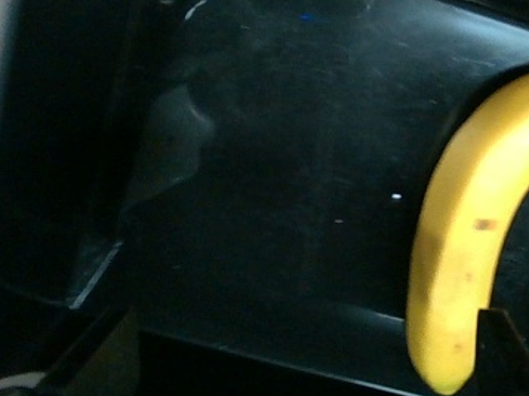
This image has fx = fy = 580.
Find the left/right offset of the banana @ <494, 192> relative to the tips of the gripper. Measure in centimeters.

right: 7.9 centimeters

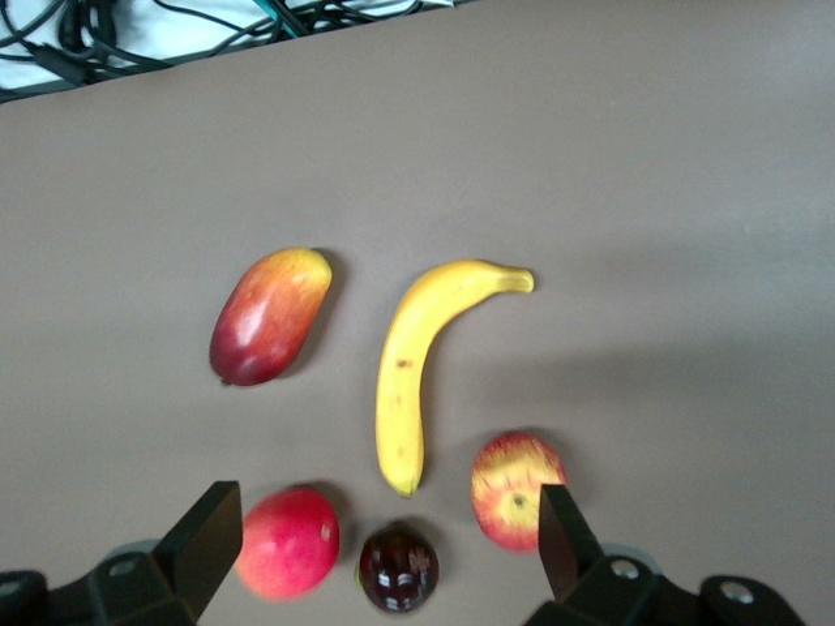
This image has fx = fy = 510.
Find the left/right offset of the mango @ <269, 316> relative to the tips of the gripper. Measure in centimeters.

left: 9.8 centimeters

